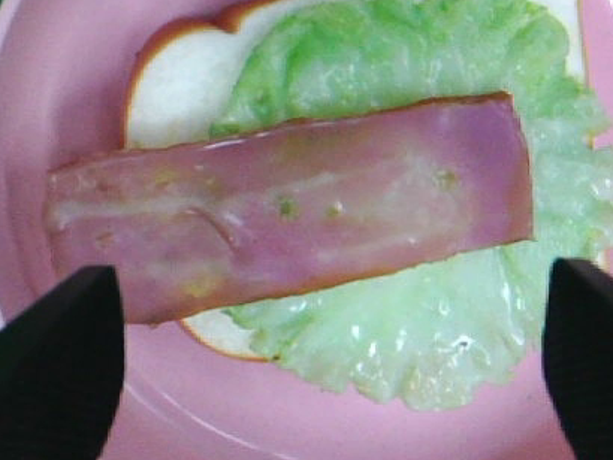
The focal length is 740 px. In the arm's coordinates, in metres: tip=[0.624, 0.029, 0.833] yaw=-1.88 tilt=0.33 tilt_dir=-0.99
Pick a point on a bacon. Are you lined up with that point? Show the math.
Bacon: pixel (302, 205)
Where the gripper would land: (272, 220)
Error right in the image ≈ 0.007 m
Error up in the image ≈ 0.003 m
Image right, in the arm's axes = (cos(yaw), sin(yaw)) = (cos(-1.88), sin(-1.88)) = (-0.304, -0.953)
Image up, in the arm's axes = (-sin(yaw), cos(yaw)) = (0.953, -0.304)
Move = error right × image right + error up × image up = 0.007 × (-0.304, -0.953) + 0.003 × (0.953, -0.304) = (0.001, -0.008) m
Goal = tip + move = (0.624, 0.029) + (0.001, -0.008) = (0.625, 0.021) m
Distance to move = √(0.001² + (-0.008)²) = 0.008 m
Lined up (within 0.02 m)? 0.008 < 0.02, so yes
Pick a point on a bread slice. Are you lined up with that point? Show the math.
Bread slice: pixel (190, 64)
Where the gripper would land: (272, 220)
Error right in the image ≈ -0.019 m
Error up in the image ≈ 0.038 m
Image right, in the arm's axes = (cos(yaw), sin(yaw)) = (cos(-1.88), sin(-1.88)) = (-0.304, -0.953)
Image up, in the arm's axes = (-sin(yaw), cos(yaw)) = (0.953, -0.304)
Move = error right × image right + error up × image up = -0.019 × (-0.304, -0.953) + 0.038 × (0.953, -0.304) = (0.042, 0.007) m
Goal = tip + move = (0.624, 0.029) + (0.042, 0.007) = (0.666, 0.036) m
Distance to move = √(0.042² + 0.007²) = 0.043 m
Lined up (within 0.02 m)? 0.043 ≥ 0.02, so no
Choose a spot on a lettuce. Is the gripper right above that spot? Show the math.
Lettuce: pixel (419, 333)
Where the gripper would land: (272, 220)
Error right in the image ≈ 0.042 m
Error up in the image ≈ -0.036 m
Image right, in the arm's axes = (cos(yaw), sin(yaw)) = (cos(-1.88), sin(-1.88)) = (-0.304, -0.953)
Image up, in the arm's axes = (-sin(yaw), cos(yaw)) = (0.953, -0.304)
Move = error right × image right + error up × image up = 0.042 × (-0.304, -0.953) + (-0.036) × (0.953, -0.304) = (-0.047, -0.029) m
Goal = tip + move = (0.624, 0.029) + (-0.047, -0.029) = (0.577, 0.000) m
Distance to move = √((-0.047)² + (-0.029)²) = 0.055 m
Lined up (within 0.02 m)? 0.055 ≥ 0.02, so no
